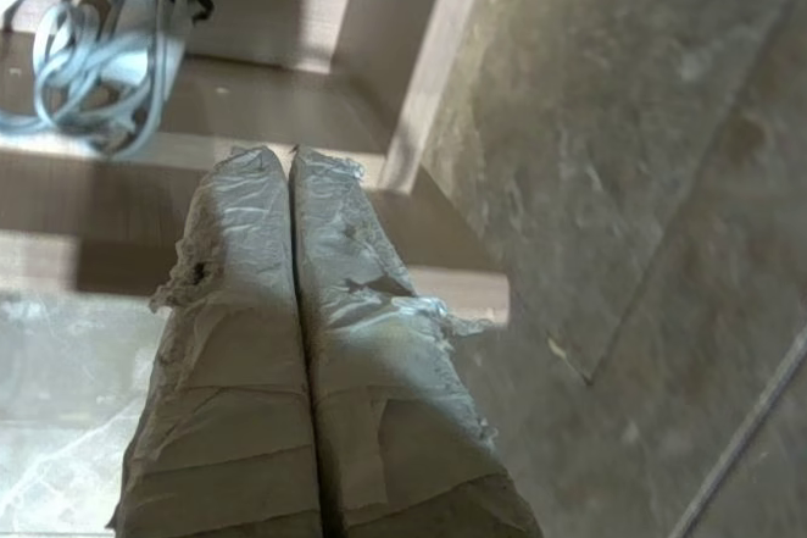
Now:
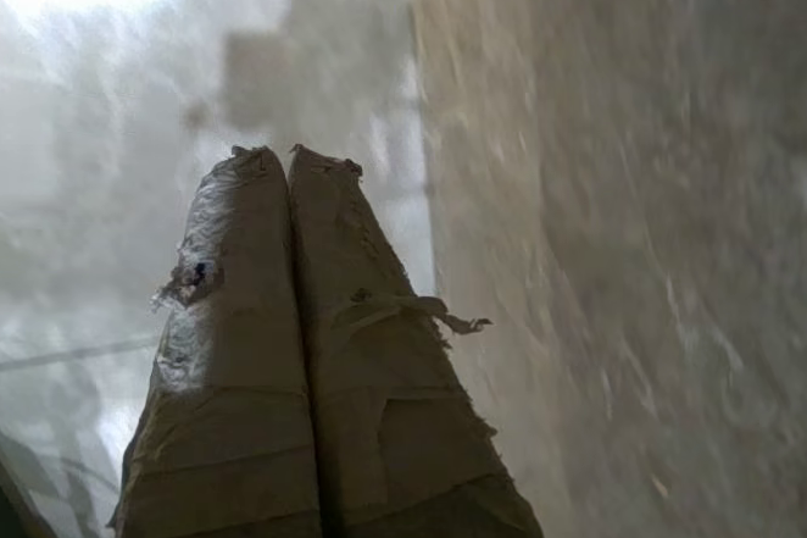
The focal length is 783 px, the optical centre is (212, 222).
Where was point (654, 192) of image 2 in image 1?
[575, 73]
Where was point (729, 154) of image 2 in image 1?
[640, 48]
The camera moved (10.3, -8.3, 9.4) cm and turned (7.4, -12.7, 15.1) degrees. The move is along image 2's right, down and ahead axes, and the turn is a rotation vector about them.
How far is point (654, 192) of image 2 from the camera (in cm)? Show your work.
In image 1: (575, 73)
Lens distortion: small
Without the rotation = (575, 73) rotated by (-7.4, 12.7, -15.1) degrees = (752, 39)
Disparity in y = 39 − 192 = -153 px
Pixels from centre = 39 − 222 = -183 px
Depth = (focal length × move down − pixels from centre × move ahead) / disparity = (783 × (-8.3) − (-183) × 9.4) / (-153) = (-6498.9 − (-1720.2)) / (-153) = -4778.7 / (-153) = 31.2 cm
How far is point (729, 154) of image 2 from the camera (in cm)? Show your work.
In image 1: (640, 48)
Lens distortion: too large to triangulate
Estimated depth ≈ 25.9 cm
